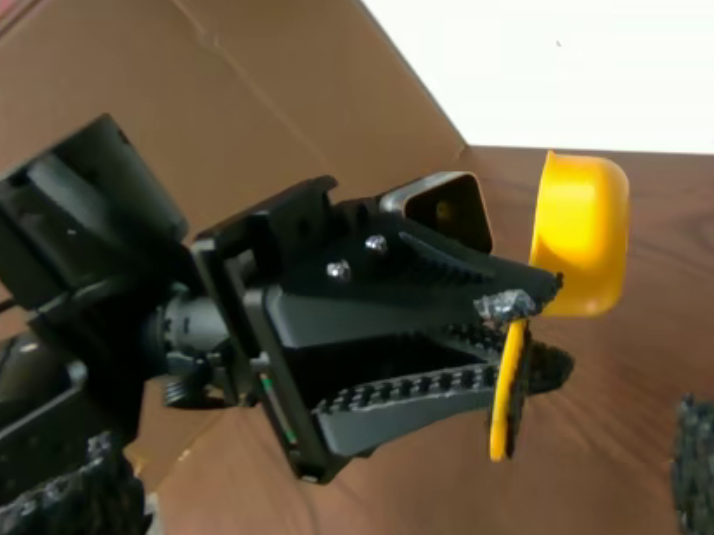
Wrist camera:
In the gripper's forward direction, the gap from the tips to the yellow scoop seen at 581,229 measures 98 millimeters.
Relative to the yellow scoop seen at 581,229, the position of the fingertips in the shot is lower.
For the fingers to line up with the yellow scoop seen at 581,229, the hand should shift 62 millimeters to the right.
